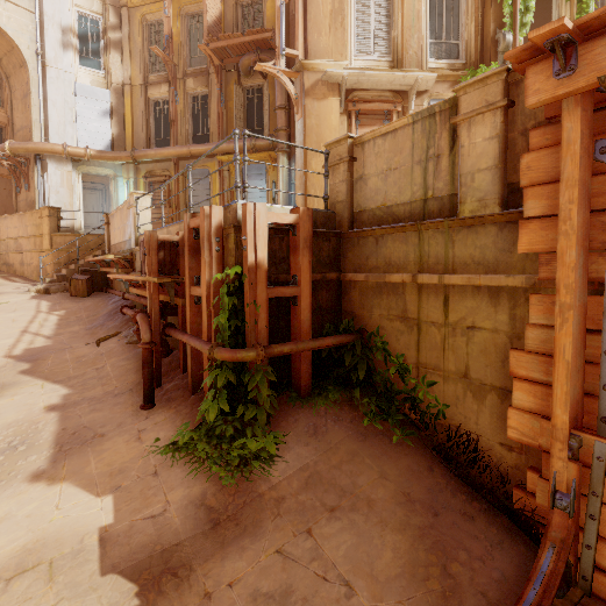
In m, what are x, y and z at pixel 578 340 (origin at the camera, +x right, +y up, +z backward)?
(2.34, -0.31, -3.20)

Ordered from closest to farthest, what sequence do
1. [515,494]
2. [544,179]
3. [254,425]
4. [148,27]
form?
1. [544,179]
2. [515,494]
3. [254,425]
4. [148,27]

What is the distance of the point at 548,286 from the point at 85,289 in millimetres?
13211

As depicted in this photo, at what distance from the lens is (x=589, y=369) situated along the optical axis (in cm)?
330

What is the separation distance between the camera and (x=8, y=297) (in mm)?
12331

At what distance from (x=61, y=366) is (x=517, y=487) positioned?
25.5 feet

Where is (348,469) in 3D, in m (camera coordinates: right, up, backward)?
(0.52, -1.89, -4.35)

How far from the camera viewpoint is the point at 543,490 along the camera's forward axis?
3432mm

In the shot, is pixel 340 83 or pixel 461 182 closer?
pixel 461 182

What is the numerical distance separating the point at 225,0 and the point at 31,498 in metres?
21.1

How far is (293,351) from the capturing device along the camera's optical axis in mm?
4932

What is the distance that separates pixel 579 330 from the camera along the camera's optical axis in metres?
3.21

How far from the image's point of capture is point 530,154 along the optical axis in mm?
3527

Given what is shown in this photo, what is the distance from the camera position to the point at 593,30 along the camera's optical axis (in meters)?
2.75

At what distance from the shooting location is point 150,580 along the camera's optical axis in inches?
127

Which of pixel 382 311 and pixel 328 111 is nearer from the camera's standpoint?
pixel 382 311

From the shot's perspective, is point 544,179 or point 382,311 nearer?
point 544,179

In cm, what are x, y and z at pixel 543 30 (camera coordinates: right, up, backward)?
(178, 201, -268)

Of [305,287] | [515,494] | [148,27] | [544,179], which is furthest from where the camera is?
[148,27]

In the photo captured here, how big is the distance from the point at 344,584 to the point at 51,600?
7.77ft

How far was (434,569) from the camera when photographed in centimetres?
335

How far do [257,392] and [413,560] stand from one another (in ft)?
7.99

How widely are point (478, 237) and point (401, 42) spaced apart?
367 inches
